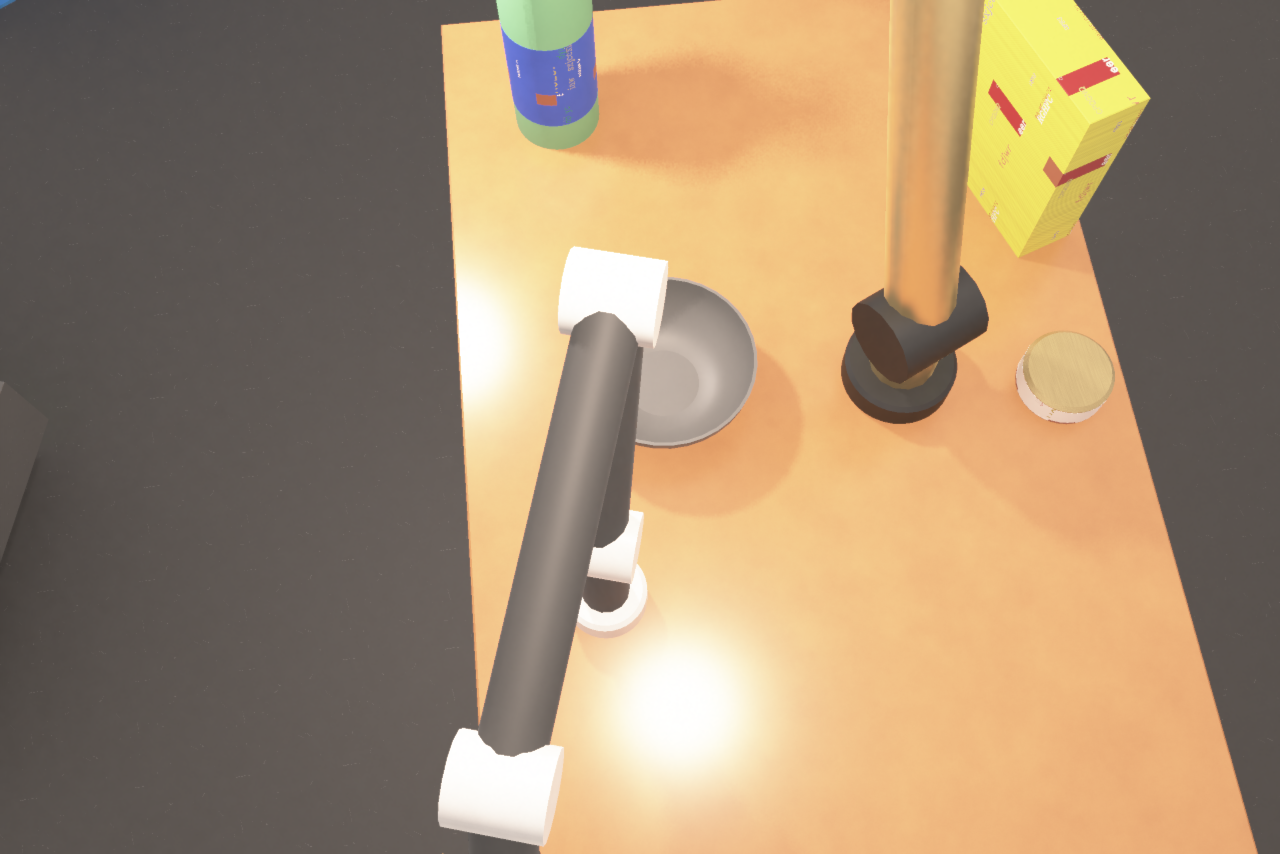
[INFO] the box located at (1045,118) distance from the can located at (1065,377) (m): 0.236
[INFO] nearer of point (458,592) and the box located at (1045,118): box located at (1045,118)
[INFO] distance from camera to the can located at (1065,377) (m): 1.139
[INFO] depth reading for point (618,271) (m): 0.749
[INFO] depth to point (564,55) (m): 1.151
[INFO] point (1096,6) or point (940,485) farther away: point (1096,6)
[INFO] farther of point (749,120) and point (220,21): point (220,21)
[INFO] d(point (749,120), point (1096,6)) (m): 1.580
